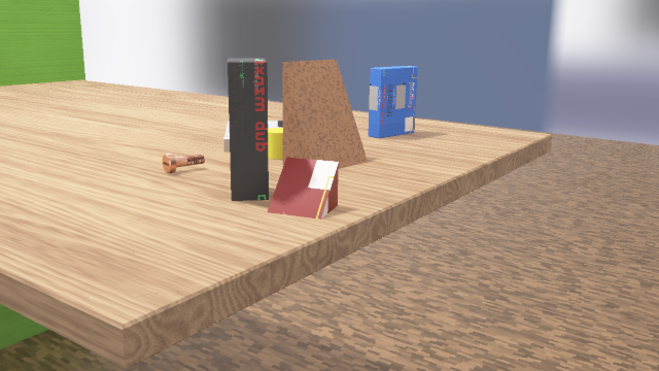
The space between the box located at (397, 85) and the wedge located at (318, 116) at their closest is 139 millimetres.
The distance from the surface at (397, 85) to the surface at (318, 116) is 243 millimetres.
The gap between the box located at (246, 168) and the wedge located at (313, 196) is 16 millimetres.
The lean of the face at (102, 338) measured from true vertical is 0 degrees.
